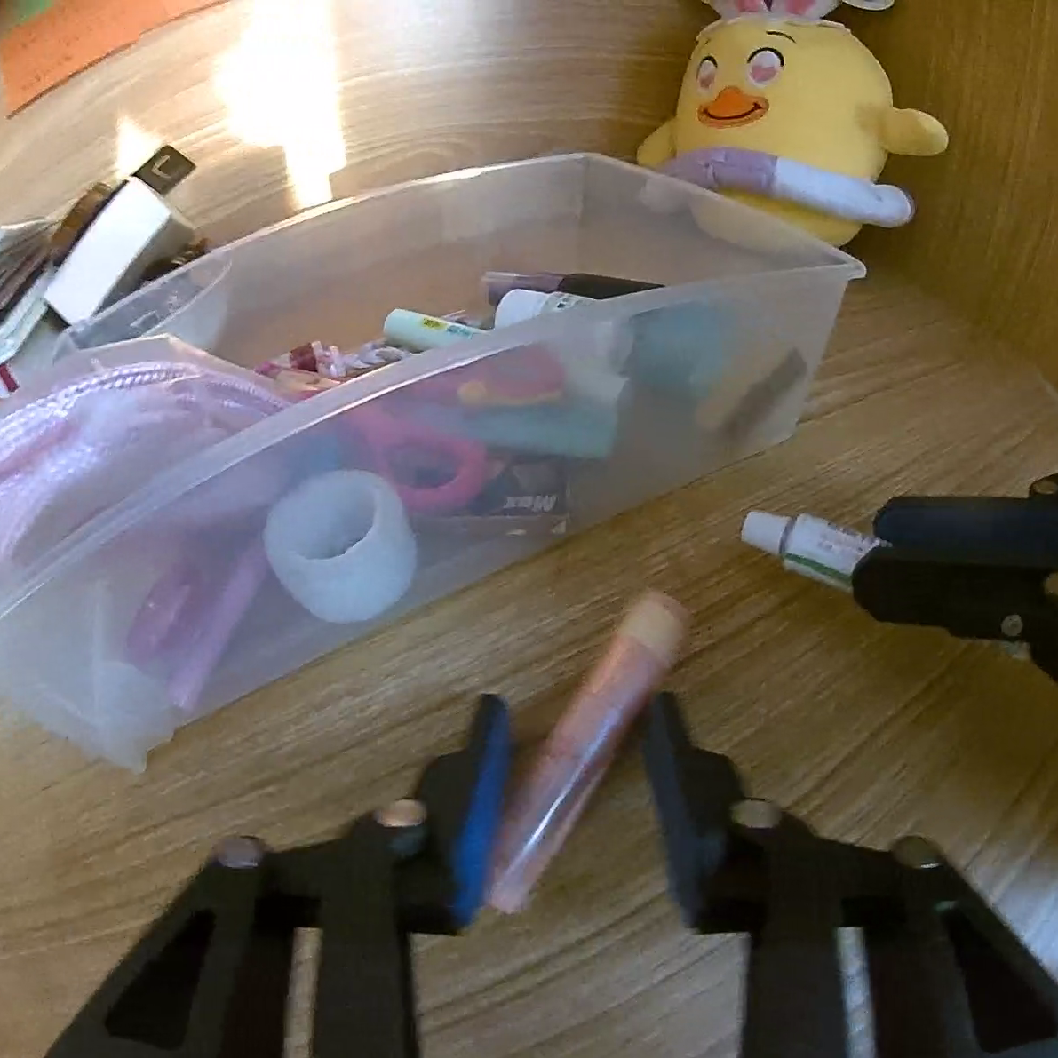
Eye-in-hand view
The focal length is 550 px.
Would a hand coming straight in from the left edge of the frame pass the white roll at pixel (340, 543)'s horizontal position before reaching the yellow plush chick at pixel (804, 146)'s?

yes

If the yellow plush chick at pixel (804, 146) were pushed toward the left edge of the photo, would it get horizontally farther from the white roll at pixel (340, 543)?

no

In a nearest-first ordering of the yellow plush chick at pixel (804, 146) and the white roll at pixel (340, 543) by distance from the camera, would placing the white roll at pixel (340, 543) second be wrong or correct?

wrong

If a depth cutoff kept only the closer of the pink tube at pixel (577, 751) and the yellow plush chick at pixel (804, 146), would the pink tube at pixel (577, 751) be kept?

yes

